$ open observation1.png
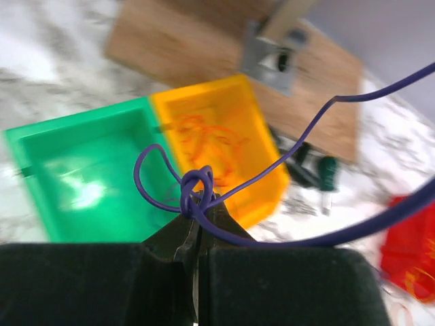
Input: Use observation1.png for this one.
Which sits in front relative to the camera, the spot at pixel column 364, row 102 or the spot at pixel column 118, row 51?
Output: The spot at pixel column 118, row 51.
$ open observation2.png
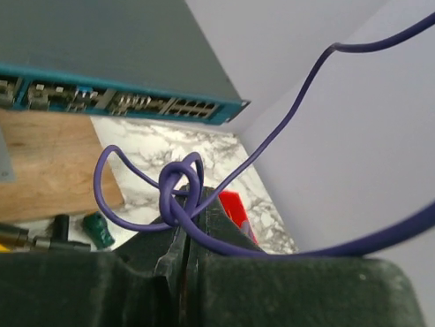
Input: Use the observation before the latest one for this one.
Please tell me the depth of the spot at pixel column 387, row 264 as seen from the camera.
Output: 46.3 cm.
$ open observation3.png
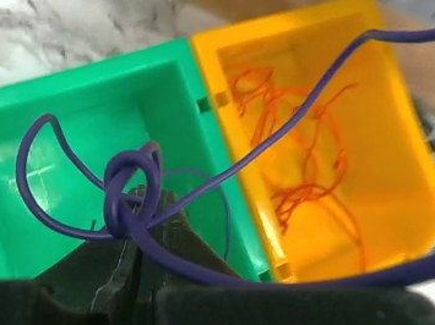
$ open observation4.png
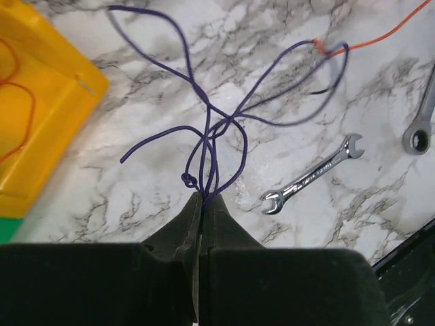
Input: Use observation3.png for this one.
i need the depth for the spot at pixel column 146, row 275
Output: 8.1 cm.
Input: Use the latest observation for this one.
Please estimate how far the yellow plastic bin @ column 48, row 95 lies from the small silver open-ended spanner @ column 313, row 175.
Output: 26.6 cm.
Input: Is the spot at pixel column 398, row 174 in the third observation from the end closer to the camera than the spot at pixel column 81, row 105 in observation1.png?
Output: No.
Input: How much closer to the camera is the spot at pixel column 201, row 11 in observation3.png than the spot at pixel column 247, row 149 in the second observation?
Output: 75.3 cm.
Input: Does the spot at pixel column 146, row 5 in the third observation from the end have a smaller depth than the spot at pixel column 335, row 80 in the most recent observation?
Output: No.
